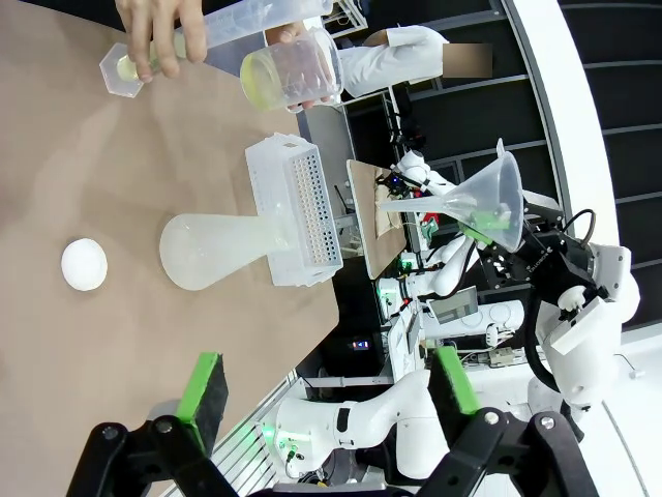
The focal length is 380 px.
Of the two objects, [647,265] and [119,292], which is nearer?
[119,292]

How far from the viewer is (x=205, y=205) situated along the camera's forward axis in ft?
1.79

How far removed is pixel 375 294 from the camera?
186.8 centimetres

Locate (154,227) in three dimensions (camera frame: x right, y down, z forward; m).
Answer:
(-0.224, -0.036, 0.443)

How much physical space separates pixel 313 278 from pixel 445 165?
14.007 feet

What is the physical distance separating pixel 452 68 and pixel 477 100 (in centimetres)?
253.8

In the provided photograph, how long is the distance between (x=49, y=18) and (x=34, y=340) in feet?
1.19

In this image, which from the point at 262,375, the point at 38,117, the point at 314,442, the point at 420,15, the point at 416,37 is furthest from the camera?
the point at 420,15

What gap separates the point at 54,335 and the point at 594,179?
194.12 inches

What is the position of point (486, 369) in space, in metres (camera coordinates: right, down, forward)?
(2.049, 1.485, 4.449)

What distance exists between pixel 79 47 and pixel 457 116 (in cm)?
473.2

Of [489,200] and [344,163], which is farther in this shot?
[344,163]

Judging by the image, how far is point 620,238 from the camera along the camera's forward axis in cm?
365.7

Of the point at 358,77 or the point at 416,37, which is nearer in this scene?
the point at 416,37

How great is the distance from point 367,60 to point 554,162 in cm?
303.5

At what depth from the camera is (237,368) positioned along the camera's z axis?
548 mm

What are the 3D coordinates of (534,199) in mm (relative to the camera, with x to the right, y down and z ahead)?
(215, -59, 350)

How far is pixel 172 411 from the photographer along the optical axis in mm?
407

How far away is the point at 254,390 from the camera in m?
0.58

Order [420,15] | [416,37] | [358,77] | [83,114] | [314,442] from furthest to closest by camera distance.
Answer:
[420,15] > [358,77] > [416,37] > [314,442] > [83,114]

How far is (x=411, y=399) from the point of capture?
0.77m

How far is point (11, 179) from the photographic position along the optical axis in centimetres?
25.7

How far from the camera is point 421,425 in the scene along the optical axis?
68.4cm
